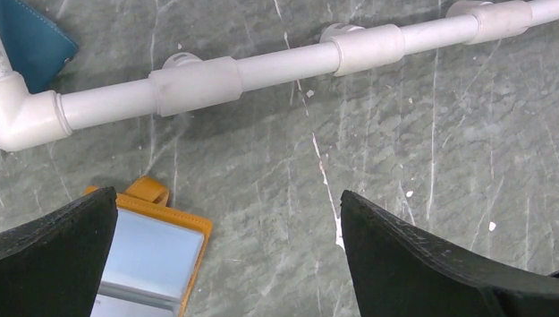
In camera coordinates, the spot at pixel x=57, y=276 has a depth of 97 millimetres.
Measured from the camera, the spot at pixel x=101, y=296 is 290 millimetres away.
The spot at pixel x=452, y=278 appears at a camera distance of 74 millimetres.
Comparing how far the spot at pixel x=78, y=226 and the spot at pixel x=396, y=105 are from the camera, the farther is the spot at pixel x=396, y=105.
